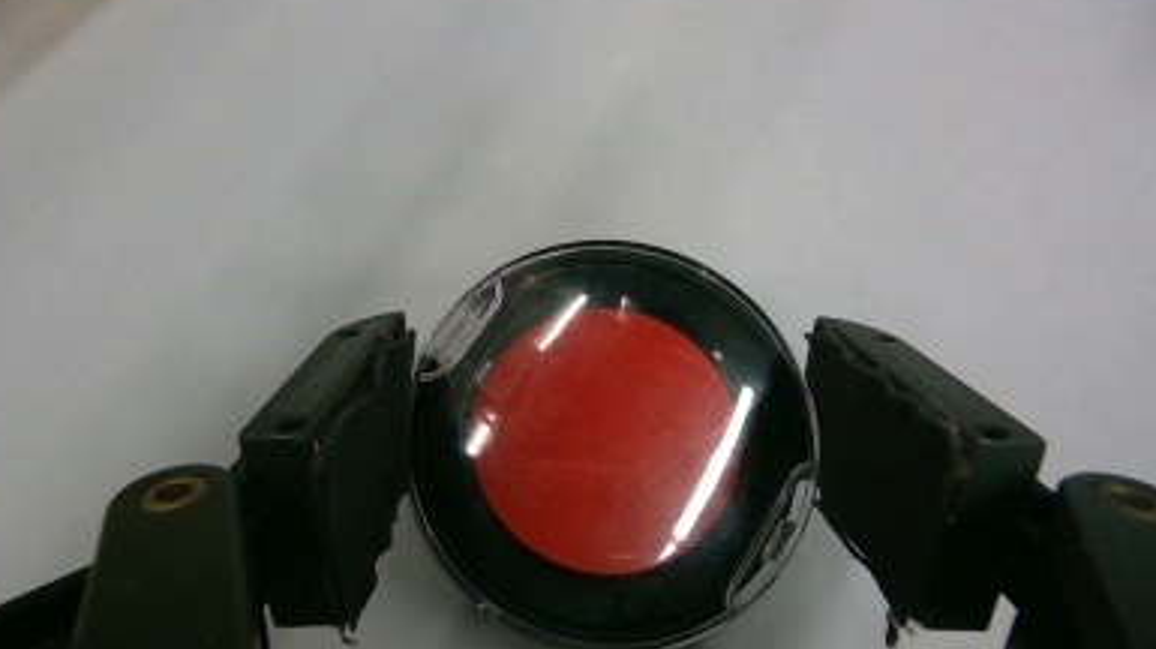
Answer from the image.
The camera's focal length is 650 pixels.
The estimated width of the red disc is 4 cm.
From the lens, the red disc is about 9 cm away.
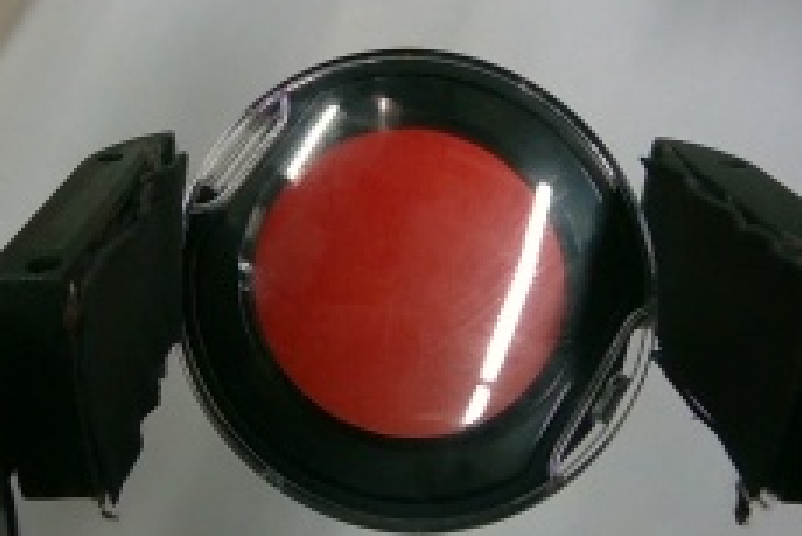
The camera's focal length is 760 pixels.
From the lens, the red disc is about 8 cm away.
